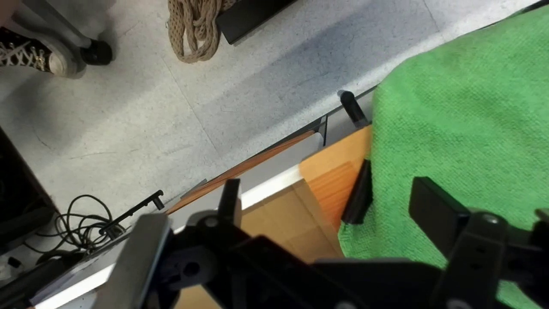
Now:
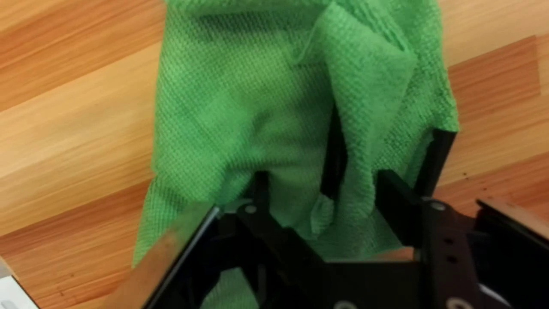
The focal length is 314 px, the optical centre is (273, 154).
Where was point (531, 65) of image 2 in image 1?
out of view
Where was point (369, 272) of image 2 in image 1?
on the gripper
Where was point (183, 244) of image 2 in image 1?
on the gripper
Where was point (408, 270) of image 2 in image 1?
on the gripper
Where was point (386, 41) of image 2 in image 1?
out of view
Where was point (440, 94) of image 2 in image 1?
out of view
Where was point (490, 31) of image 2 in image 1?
out of view
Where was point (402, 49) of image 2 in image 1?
out of view
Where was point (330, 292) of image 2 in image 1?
on the gripper
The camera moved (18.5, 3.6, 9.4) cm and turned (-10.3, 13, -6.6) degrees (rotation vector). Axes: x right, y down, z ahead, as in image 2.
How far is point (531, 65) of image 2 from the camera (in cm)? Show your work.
Same point in image 1: out of view, so can't triangulate
Depth by eye ~ 14.7 cm
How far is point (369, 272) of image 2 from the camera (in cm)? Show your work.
Same point in image 1: it moves with the camera, so can't triangulate
Depth by eye ~ 8.8 cm
